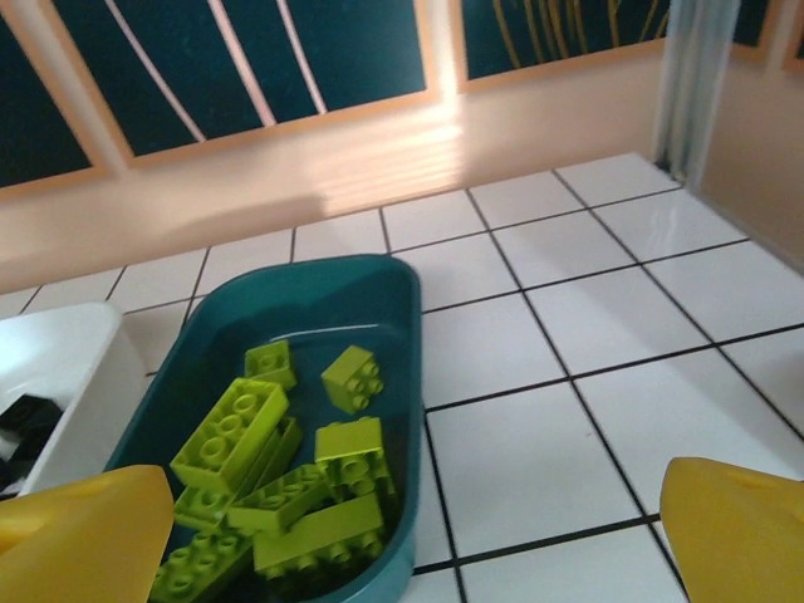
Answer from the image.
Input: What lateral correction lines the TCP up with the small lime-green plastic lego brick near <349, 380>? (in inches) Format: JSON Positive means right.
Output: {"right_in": -1.4}
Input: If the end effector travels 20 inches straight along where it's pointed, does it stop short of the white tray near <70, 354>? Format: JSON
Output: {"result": false}
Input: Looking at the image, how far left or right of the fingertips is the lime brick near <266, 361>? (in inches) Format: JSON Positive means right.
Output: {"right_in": -4.0}
